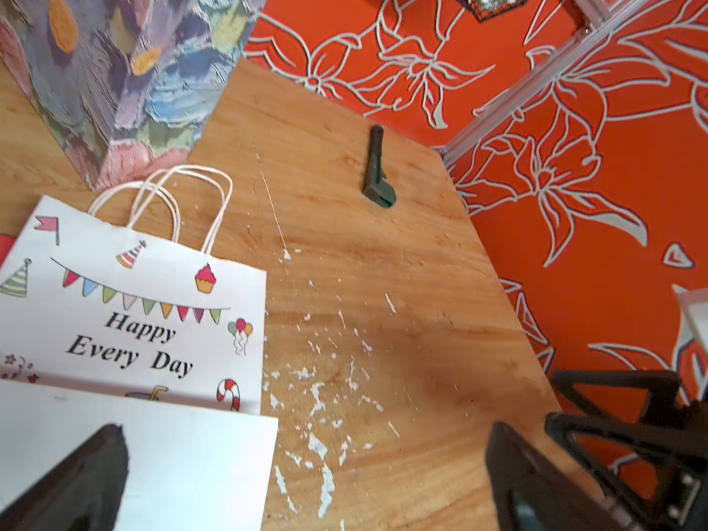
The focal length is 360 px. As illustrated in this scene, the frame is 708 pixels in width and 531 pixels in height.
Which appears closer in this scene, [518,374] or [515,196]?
[518,374]

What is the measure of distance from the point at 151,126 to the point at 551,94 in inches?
34.73

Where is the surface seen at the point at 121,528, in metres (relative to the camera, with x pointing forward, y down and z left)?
(0.212, 0.148, 0.141)

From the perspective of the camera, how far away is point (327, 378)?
39.7cm

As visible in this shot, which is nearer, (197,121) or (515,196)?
(197,121)

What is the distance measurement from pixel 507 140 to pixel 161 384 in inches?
36.25

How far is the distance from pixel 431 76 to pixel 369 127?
0.569 feet

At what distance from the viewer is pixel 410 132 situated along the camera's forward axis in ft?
2.985

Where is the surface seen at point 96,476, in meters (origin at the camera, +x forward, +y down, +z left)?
(0.080, 0.046, 0.060)

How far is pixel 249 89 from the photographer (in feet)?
1.774

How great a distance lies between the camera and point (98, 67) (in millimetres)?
234

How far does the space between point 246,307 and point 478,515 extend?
348mm

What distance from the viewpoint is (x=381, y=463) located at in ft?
1.300

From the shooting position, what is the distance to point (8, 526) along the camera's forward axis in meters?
0.058

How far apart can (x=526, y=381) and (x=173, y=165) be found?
0.642 m

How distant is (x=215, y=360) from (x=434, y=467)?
0.285 m

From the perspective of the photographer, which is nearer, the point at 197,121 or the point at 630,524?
the point at 630,524

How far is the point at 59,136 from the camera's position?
299mm

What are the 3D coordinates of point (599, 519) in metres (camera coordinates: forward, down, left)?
(0.075, 0.042, -0.042)

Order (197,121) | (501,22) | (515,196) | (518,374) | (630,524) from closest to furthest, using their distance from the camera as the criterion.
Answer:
(630,524) < (197,121) < (518,374) < (501,22) < (515,196)

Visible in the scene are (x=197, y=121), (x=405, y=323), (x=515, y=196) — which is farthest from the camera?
(x=515, y=196)

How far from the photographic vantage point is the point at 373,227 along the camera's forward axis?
592 mm

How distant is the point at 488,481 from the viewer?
0.495 meters
